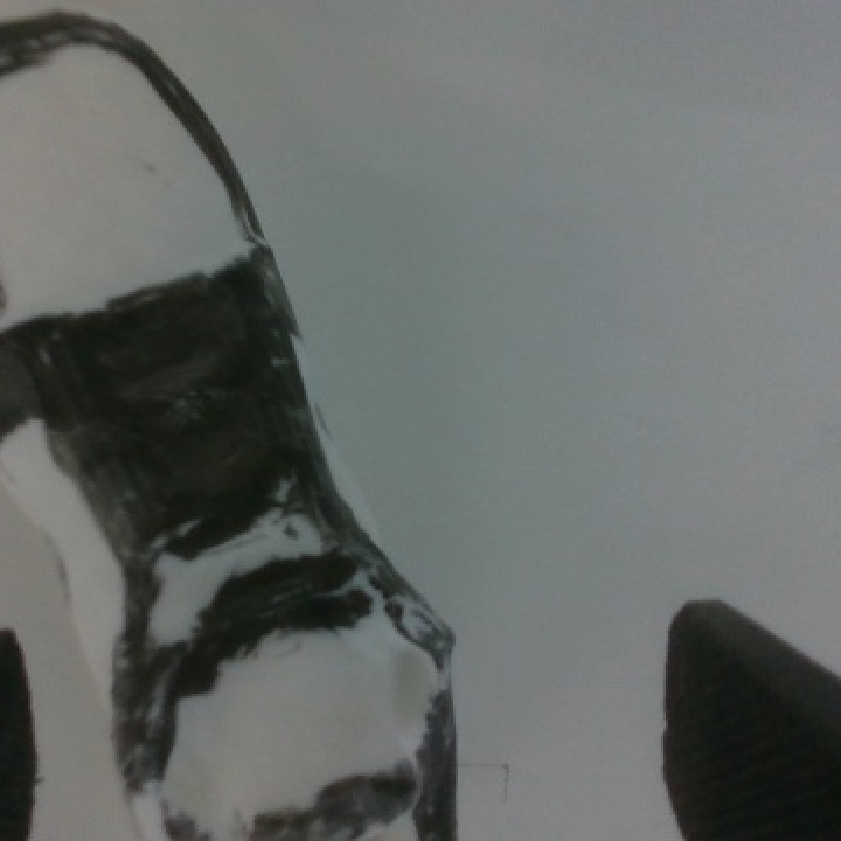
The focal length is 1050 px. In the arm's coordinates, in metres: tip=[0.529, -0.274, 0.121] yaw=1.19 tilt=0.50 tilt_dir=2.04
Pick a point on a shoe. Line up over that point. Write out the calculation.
Shoe: pixel (167, 468)
Where the gripper would land: (335, 657)
Error right in the image ≈ -0.017 m
Error up in the image ≈ 0.024 m
Image right, in the arm's axes = (cos(yaw), sin(yaw)) = (cos(1.19), sin(1.19)) = (0.372, 0.928)
Image up, in the arm's axes = (-sin(yaw), cos(yaw)) = (-0.928, 0.372)
Move = error right · image right + error up · image up = -0.017 · (0.372, 0.928) + 0.024 · (-0.928, 0.372) = (-0.029, -0.007) m
New position = tip + move = (0.529, -0.274) + (-0.029, -0.007) = (0.500, -0.281) m
Distance to move = √((-0.029)² + (-0.007)²) = 0.030 m
Already lined up (within 0.02 m)? 0.030 ≥ 0.02, so no
